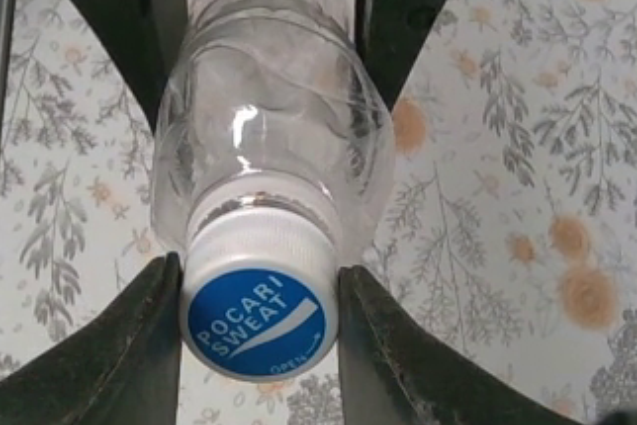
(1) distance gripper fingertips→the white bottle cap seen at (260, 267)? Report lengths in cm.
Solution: 1.5 cm
